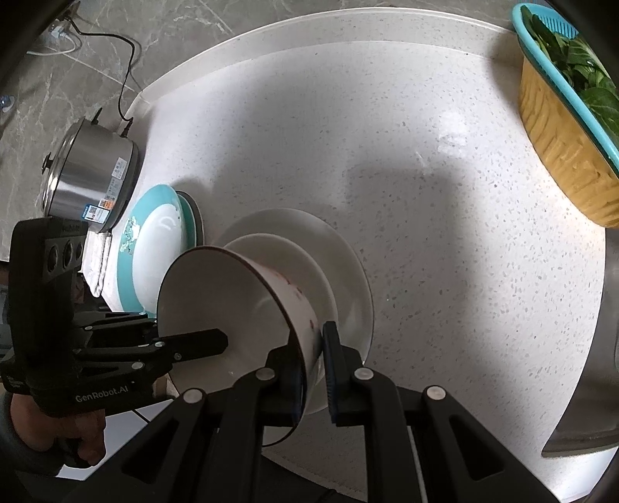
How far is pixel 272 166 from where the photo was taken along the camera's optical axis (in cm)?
25.5

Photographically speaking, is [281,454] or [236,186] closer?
[281,454]

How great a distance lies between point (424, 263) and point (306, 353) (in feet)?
0.440

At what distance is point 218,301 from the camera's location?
0.520 ft

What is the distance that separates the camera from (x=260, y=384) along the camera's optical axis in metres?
0.071

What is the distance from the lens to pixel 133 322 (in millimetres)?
155

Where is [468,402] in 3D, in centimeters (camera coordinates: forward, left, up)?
(14.6, -14.0, -12.2)

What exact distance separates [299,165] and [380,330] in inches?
7.28

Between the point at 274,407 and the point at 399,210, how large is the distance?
7.20 inches

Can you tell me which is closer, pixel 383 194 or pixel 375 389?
pixel 375 389

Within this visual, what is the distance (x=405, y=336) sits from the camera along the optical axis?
0.179 m

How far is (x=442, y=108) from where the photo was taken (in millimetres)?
185

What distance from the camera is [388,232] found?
7.72 inches

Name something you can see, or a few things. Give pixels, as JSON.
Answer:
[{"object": "blue-rimmed yellow basket", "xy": [557, 128]}]

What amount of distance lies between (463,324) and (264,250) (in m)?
0.168

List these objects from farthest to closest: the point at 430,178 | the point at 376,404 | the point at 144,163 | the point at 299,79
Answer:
the point at 144,163, the point at 299,79, the point at 430,178, the point at 376,404

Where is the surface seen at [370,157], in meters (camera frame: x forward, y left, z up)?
(0.211, -0.060, 0.105)

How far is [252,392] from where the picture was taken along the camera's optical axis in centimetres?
6.7
